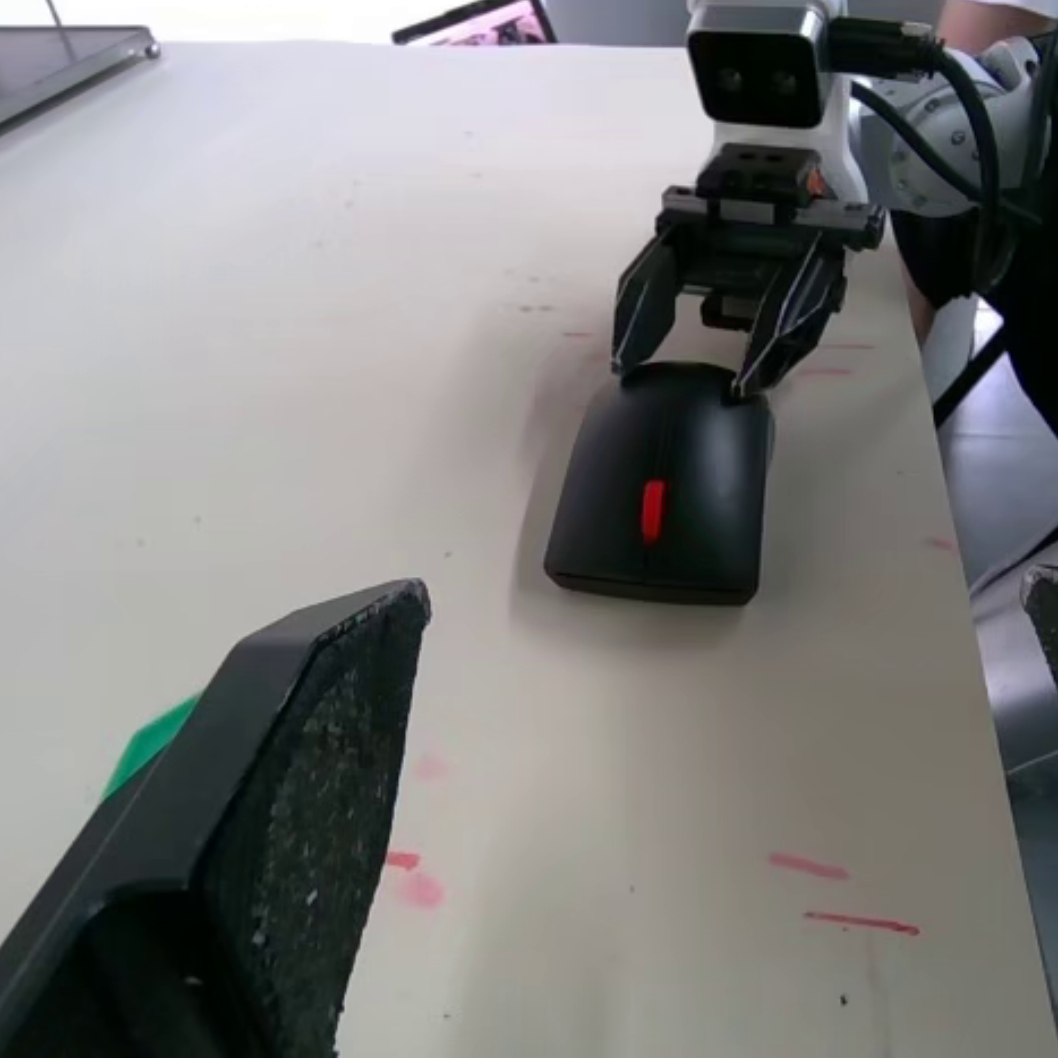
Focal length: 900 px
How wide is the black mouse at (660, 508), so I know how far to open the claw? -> The width of the black mouse at (660, 508) is 0.058 m.
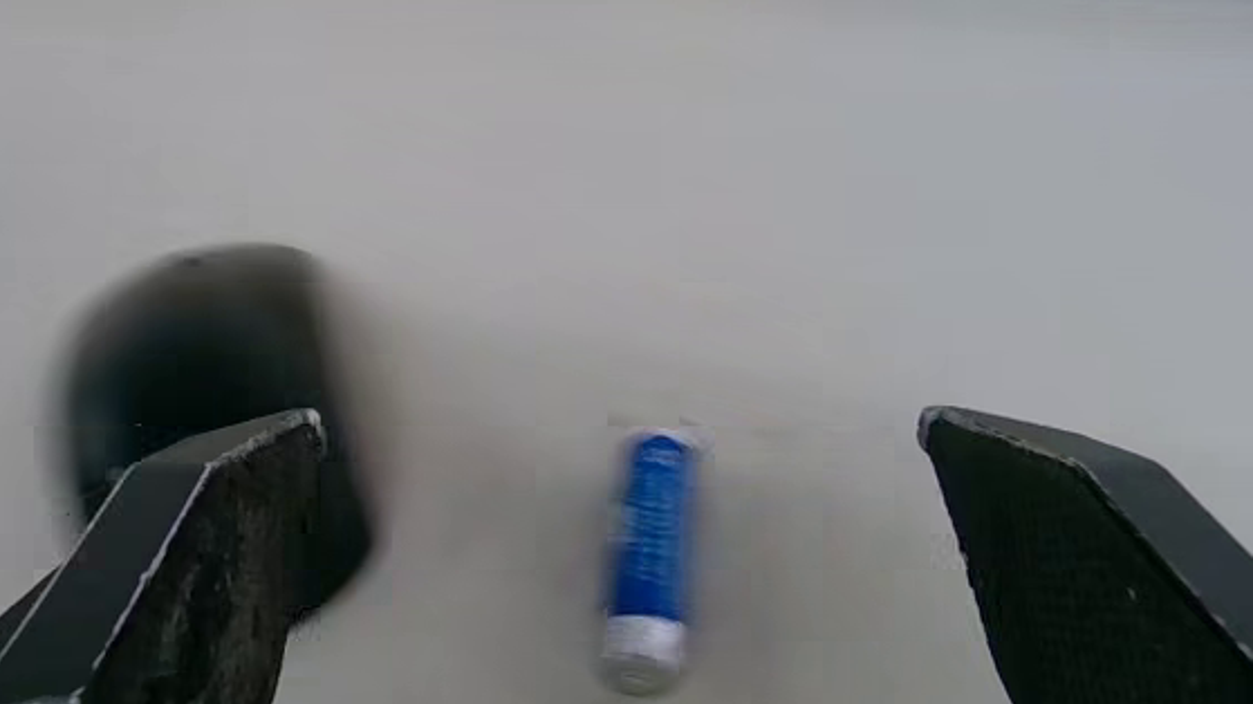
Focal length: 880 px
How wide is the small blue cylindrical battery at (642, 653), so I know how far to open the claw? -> The width of the small blue cylindrical battery at (642, 653) is 0.013 m.
